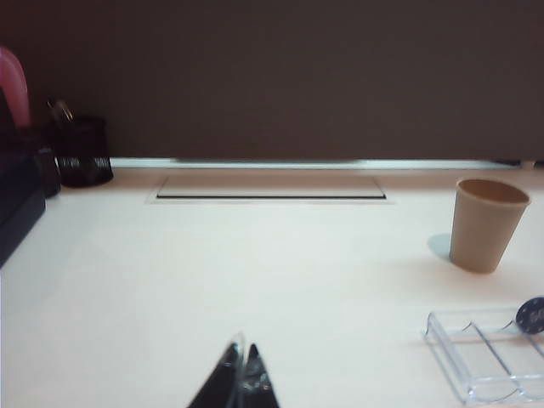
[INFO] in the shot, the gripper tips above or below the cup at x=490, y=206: below
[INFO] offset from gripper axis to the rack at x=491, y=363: right by 18 cm, down by 19 cm
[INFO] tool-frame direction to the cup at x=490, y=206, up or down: down
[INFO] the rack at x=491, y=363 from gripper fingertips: 31 cm
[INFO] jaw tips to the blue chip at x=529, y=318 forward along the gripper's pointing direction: 19 cm
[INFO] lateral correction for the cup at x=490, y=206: right
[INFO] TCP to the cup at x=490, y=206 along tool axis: 29 cm
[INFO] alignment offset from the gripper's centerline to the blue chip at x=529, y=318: right by 23 cm, down by 18 cm
